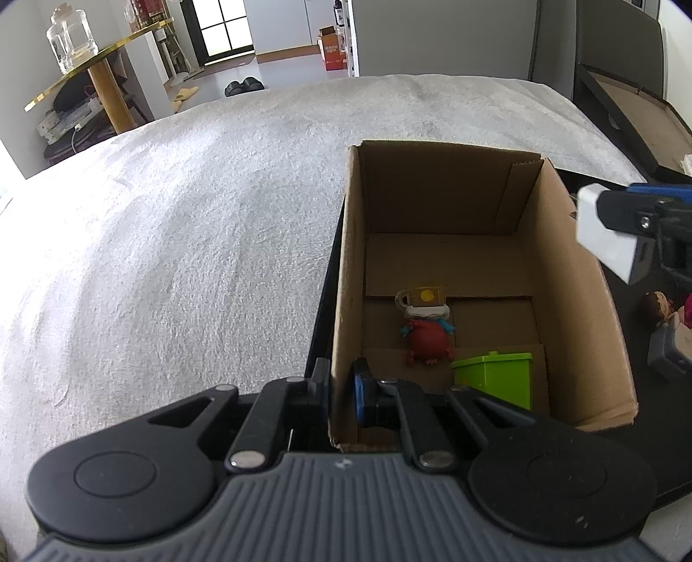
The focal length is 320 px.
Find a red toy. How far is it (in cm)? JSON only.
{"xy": [428, 344], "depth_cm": 17.6}
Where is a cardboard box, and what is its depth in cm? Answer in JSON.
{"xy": [479, 223], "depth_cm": 22.6}
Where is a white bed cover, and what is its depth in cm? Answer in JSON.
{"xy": [164, 262], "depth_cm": 27.2}
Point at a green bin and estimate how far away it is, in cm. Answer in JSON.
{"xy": [503, 375], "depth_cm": 13.6}
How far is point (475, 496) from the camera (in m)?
0.04
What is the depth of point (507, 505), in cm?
4.1
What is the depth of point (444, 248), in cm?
23.1
